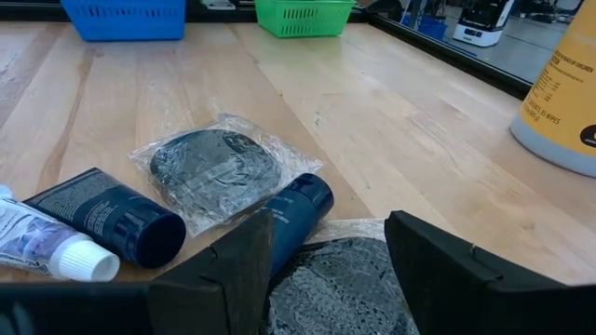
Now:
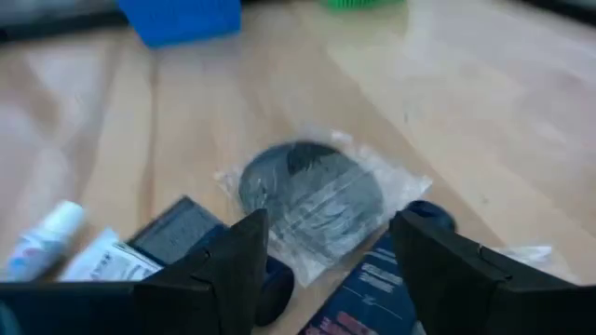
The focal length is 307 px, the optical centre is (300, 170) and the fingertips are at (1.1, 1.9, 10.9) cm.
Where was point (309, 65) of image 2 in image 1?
[240, 74]
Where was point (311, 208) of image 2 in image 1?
[212, 177]
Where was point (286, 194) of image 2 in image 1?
[192, 165]
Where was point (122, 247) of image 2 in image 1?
[13, 201]
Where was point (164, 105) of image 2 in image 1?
[90, 92]
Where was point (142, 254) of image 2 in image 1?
[35, 209]
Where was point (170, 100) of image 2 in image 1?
[98, 88]
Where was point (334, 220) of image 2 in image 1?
[232, 186]
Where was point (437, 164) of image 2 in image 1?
[335, 158]
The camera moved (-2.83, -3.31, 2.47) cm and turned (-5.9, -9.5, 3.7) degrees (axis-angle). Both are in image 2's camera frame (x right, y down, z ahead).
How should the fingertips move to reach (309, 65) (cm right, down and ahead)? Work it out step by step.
Same point in image 1: (240, 74)
Lens distortion: small
With the camera's turn undone = (240, 74) rotated by (5.9, 9.5, -3.7) degrees = (283, 43)
Parallax in x = 283 − 309 = -26 px
Pixels from centre = 283 − 300 = -17 px
Depth = (focal length × move right − pixels from centre × move ahead) / parallax = (307 × (-2.83) − (-17) × 2.47) / (-26) = (-868.81 − (-41.99)) / (-26) = -826.82 / (-26) = 31.8 cm
Right of the camera = (x − centre x) × depth / focal length = (309 − 300) × 31.8 / 307 = 0.9 cm
Down from the camera = (y − centre y) × depth / focal length = (65 − 170) × 31.8 / 307 = -10.9 cm
From the fingertips = (right, down, depth) − fingertips = (0.9, -10.9, 31.8) − (1.1, 1.9, 10.9) = (-0.2, -12.8, 20.9) cm
Is that point where the fingertips would close? no
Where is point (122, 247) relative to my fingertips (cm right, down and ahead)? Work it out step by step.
Same point in image 1: (13, 201)
Lens distortion: small
With the camera's turn undone = (13, 201) rotated by (5.9, 9.5, -3.7) degrees = (99, 182)
Parallax in y = 182 − 247 = -65 px
Pixels from centre = 182 − 170 = 12 px
Depth = (focal length × move down − pixels from centre × move ahead) / parallax = (307 × (-3.31) − 12 × 2.47) / (-65) = (-1016.17 − 29.64) / (-65) = -1045.81 / (-65) = 16.1 cm
Right of the camera = (x − centre x) × depth / focal length = (122 − 300) × 16.1 / 307 = -9.3 cm
Down from the camera = (y − centre y) × depth / focal length = (247 − 170) × 16.1 / 307 = 4.0 cm
From the fingertips = (right, down, depth) − fingertips = (-9.3, 4.0, 16.1) − (1.1, 1.9, 10.9) = (-10.4, 2.1, 5.2) cm
Is that point where the fingertips would close? no
